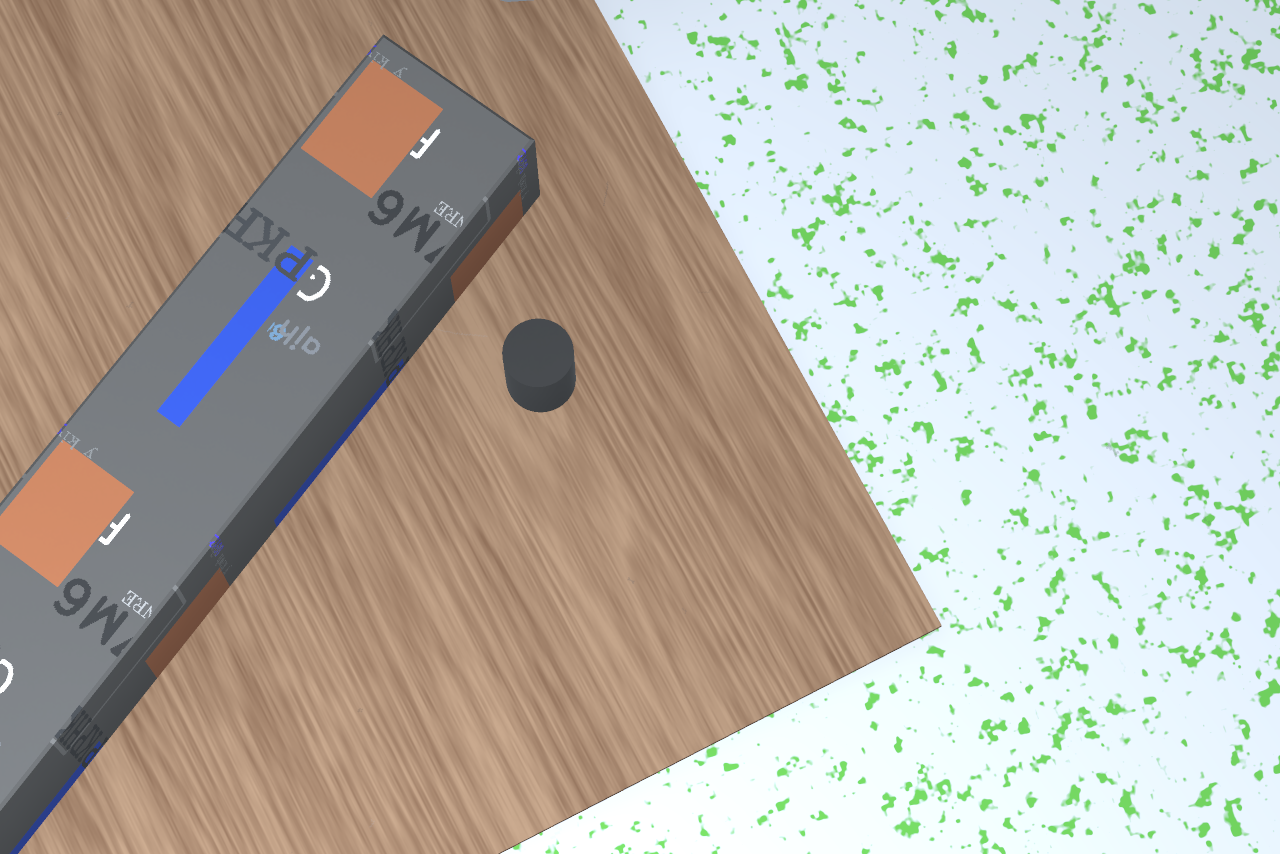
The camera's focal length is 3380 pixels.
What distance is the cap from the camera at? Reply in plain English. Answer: About 78 cm.
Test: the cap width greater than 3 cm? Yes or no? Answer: no
